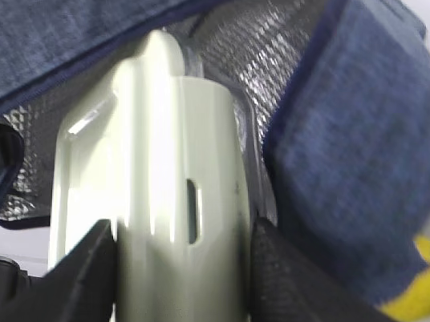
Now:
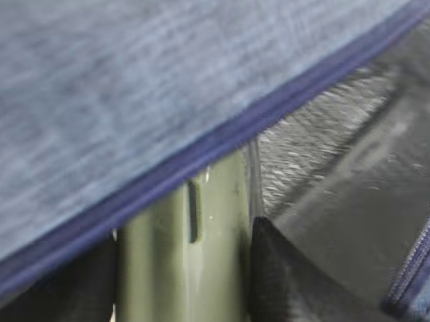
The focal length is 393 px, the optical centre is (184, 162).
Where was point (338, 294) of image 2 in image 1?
on the gripper
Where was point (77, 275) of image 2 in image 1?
on the gripper
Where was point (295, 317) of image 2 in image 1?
on the gripper
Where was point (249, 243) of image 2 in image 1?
on the gripper
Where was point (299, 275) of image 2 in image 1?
on the gripper
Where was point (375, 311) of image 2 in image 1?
on the gripper
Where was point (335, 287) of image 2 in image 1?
on the gripper
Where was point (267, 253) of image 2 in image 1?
on the gripper
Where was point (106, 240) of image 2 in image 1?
on the gripper
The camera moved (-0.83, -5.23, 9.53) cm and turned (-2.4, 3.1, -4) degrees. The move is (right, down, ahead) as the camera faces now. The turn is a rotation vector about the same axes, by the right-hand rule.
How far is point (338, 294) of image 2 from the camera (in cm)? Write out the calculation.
Same point in image 1: it moves with the camera, so can't triangulate
Depth by eye ≈ 7.9 cm
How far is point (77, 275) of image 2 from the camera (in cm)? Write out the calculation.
Same point in image 1: it moves with the camera, so can't triangulate
Depth by eye ≈ 8.6 cm
